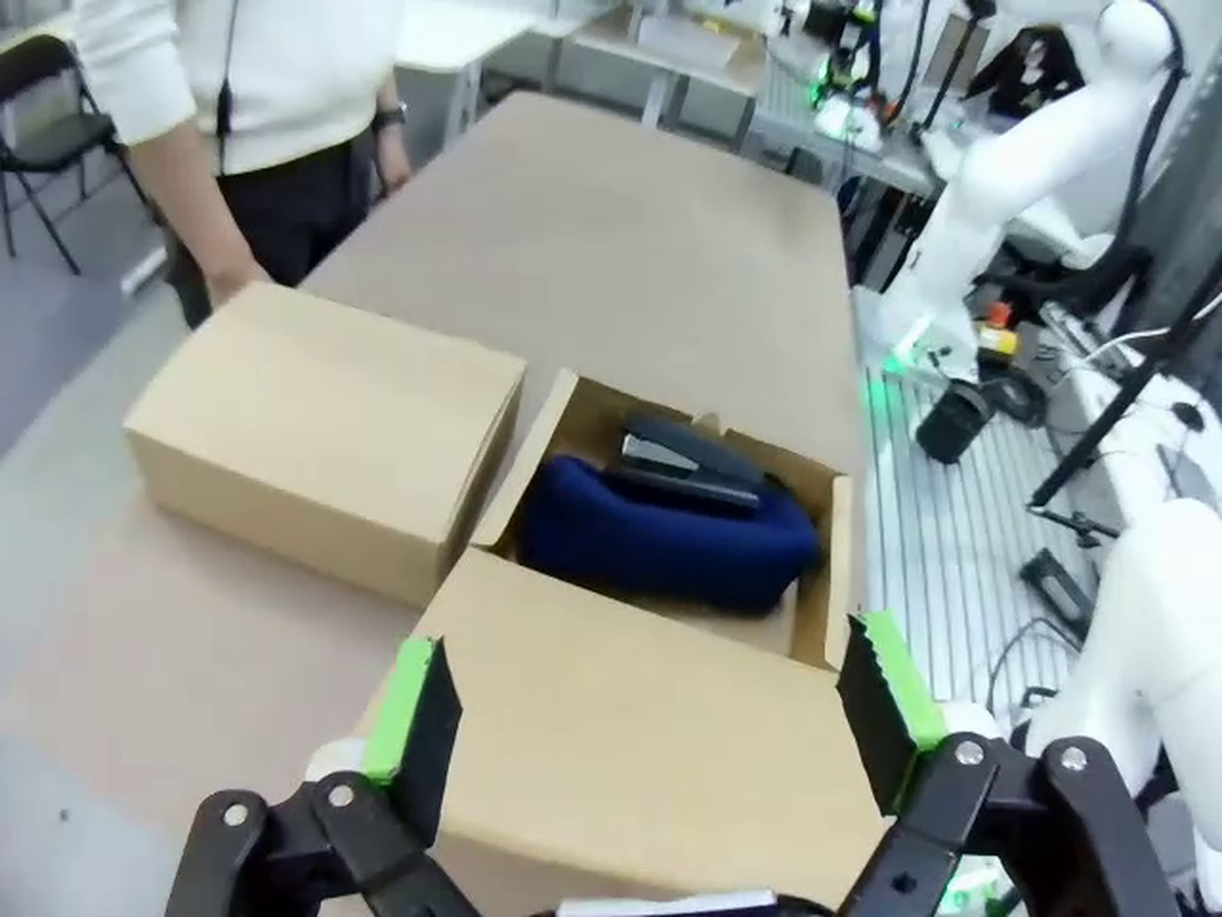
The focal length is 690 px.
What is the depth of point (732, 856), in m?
0.250
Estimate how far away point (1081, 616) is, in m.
0.775
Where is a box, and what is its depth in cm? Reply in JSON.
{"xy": [333, 434], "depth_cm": 42.1}
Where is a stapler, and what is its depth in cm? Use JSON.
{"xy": [673, 467], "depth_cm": 51.9}
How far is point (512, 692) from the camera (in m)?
0.312
